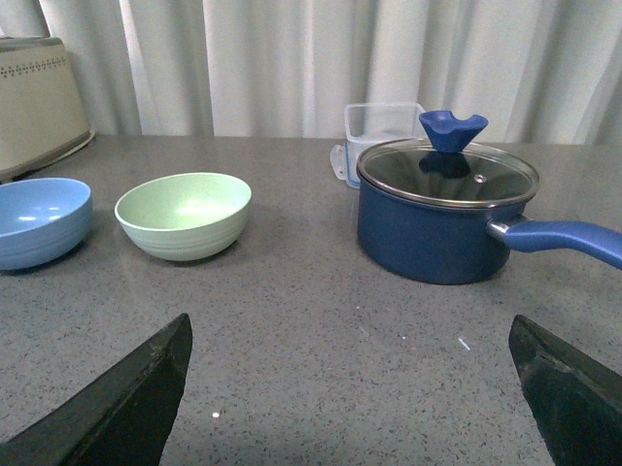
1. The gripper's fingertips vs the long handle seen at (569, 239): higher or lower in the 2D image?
lower
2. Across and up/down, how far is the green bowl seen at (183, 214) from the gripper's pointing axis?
left: 15.9 centimetres, down: 13.2 centimetres
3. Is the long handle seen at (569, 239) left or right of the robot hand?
right
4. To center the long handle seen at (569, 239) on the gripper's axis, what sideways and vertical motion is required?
right: 17.1 centimetres, down: 6.5 centimetres
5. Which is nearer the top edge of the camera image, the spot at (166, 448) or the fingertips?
the fingertips
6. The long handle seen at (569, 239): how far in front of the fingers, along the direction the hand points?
15.6 centimetres
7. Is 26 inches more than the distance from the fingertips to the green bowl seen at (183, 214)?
yes
